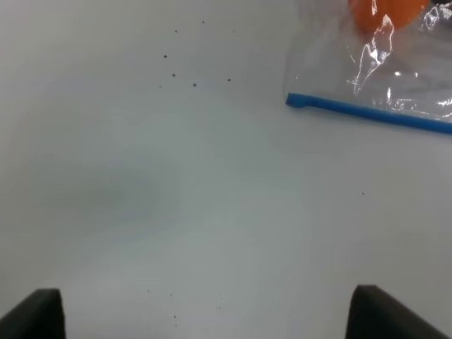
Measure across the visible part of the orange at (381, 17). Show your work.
Physical size ≈ 6.2 cm
Opposite edges: (353, 17), (417, 17)
Apparent size = 417 - 353 = 64 px
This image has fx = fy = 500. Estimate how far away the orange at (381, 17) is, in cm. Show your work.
Depth = focal length * physical size / apparent size = 500 * 6.2 / 64 = 48.4 cm
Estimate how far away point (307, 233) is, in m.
0.39
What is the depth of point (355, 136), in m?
0.44
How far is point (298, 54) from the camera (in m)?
0.49
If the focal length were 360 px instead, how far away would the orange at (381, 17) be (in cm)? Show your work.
Depth = focal length * physical size / apparent size = 360 * 6.2 / 64 = 34.9 cm
